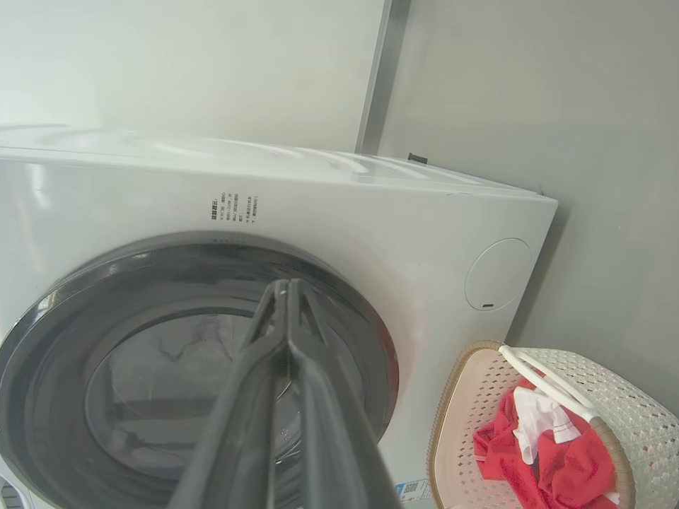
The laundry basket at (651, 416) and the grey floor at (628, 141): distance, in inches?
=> 12.7
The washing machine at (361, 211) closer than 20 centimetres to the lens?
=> no
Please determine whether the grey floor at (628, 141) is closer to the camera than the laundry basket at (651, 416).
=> no
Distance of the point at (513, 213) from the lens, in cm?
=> 48.6
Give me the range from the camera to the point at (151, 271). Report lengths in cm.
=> 33.5
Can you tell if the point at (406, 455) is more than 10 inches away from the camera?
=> yes
